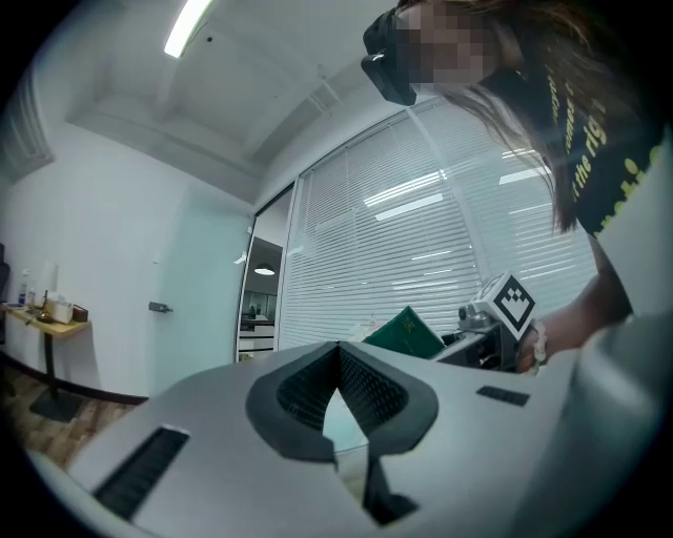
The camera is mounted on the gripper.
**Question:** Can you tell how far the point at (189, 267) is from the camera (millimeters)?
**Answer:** The z-distance from the camera to the point at (189, 267) is 1274 millimetres.

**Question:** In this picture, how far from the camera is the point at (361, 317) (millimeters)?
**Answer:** The distance between the lens and the point at (361, 317) is 678 millimetres.

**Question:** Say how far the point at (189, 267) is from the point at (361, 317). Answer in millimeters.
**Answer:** In the real scene, the point at (189, 267) and the point at (361, 317) are separated by 1724 millimetres, point to point.

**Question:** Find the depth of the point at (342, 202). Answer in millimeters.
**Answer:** In this image, the depth of the point at (342, 202) is roughly 961 millimetres.

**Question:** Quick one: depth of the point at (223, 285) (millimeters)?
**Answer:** The z-distance from the camera to the point at (223, 285) is 1534 millimetres.

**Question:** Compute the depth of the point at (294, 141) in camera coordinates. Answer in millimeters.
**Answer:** The depth at the point at (294, 141) is 1822 millimetres.

